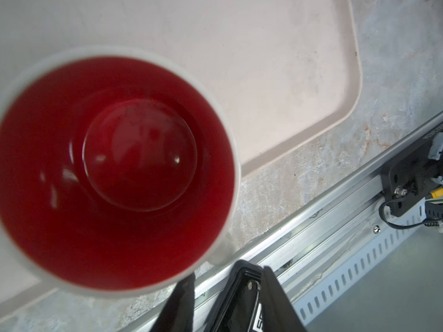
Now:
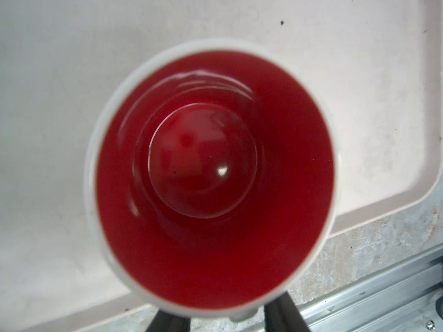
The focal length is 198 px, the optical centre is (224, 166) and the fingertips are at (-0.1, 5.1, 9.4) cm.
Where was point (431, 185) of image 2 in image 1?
[355, 100]
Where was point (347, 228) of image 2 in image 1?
[281, 155]
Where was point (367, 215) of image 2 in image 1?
[301, 139]
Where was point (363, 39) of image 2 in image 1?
out of view
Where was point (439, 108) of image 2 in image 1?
[349, 22]
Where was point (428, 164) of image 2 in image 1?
[351, 82]
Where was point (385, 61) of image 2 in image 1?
out of view
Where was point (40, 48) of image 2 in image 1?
out of view
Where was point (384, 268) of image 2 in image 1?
[329, 188]
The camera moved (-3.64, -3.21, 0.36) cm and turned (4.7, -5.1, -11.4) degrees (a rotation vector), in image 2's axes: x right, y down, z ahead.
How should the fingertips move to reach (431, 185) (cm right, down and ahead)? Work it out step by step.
In image 1: (355, 100)
Lens distortion: small
Corrected for the turn = (355, 100) rotated by (-4.7, 5.1, 11.4) degrees = (389, 144)
Disparity in x = 389 - 431 = -42 px
Pixels from centre = 389 - 224 = 165 px
Depth = (focal length * move right - pixels from centre * move ahead) / disparity = (198 * (-3.64) - 165 * 0.36) / (-42) = (-720.72 - 59.4) / (-42) = -780.12 / (-42) = 18.6 cm
Right of the camera: about 19.5 cm
Down from the camera: about 1.6 cm
Offset = (right, down, depth) - fingertips = (19.5, 1.6, 18.6) - (-0.1, 5.1, 9.4) = (19.6, -3.5, 9.2) cm
Is that point where the fingertips would close? no
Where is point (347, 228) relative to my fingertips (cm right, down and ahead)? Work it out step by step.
In image 1: (281, 155)
Lens distortion: small
Corrected for the turn = (281, 155) rotated by (-4.7, 5.1, 11.4) degrees = (300, 185)
Disparity in x = 300 - 347 = -47 px
Pixels from centre = 300 - 224 = 76 px
Depth = (focal length * move right - pixels from centre * move ahead) / disparity = (198 * (-3.64) - 76 * 0.36) / (-47) = (-720.72 - 27.36) / (-47) = -748.08 / (-47) = 15.9 cm
Right of the camera: about 9.9 cm
Down from the camera: about 4.7 cm
Offset = (right, down, depth) - fingertips = (9.9, 4.7, 15.9) - (-0.1, 5.1, 9.4) = (10.0, -0.4, 6.5) cm
Is that point where the fingertips would close? no
